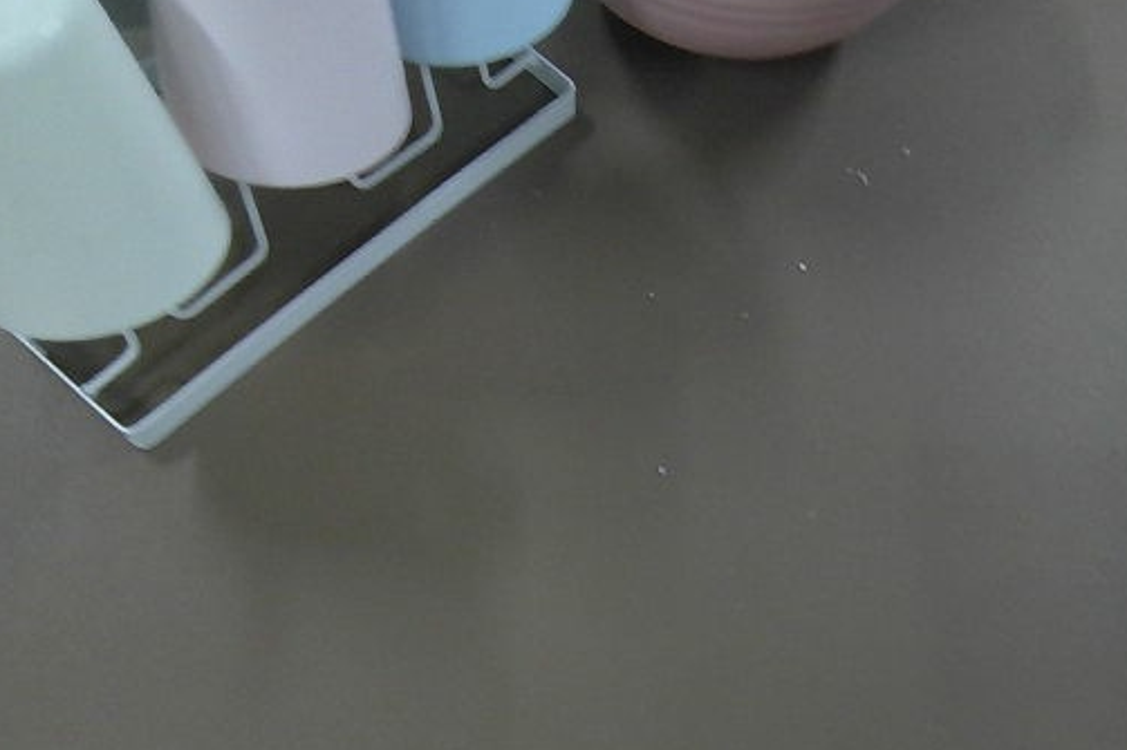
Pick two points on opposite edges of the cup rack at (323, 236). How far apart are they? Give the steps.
Actual size ≈ 22.6 cm
Opposite edges: (84, 397), (543, 58)
Apparent size = √((543 − 84)² + (397 − 58)²) = 571 px
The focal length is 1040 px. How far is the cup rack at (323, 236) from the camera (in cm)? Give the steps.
Distance = focal length × actual size / apparent size = 1040 × 22.6 / 571 = 41.2 cm
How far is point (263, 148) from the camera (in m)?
0.309
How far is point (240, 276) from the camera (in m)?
0.397
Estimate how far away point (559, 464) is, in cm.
38.9
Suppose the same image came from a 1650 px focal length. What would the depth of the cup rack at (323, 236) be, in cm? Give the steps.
Distance = focal length × actual size / apparent size = 1650 × 22.6 / 571 = 65.3 cm
